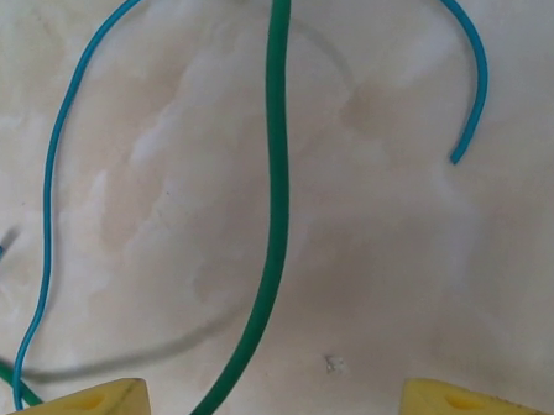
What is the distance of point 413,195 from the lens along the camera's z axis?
104mm

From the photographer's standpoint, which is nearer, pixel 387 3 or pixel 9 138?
pixel 387 3

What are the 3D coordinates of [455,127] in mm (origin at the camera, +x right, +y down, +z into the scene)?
(37, -16, 101)

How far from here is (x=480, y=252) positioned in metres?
0.100

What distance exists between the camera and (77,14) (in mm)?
128

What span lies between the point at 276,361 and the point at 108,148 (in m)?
0.069

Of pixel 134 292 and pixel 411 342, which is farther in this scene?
pixel 134 292

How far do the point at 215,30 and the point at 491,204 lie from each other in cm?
7.3

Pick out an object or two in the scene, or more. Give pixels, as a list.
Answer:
- green cable (272, 226)
- blue cable (53, 148)

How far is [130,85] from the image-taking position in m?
0.124

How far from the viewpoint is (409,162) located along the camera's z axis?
0.341 feet

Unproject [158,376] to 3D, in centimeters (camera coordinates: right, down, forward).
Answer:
(-3.1, 4.4, 12.4)

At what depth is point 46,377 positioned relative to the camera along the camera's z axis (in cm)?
13.5

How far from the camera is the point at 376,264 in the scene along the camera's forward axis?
0.107 metres

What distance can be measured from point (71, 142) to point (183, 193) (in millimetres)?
36

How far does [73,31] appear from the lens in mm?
128
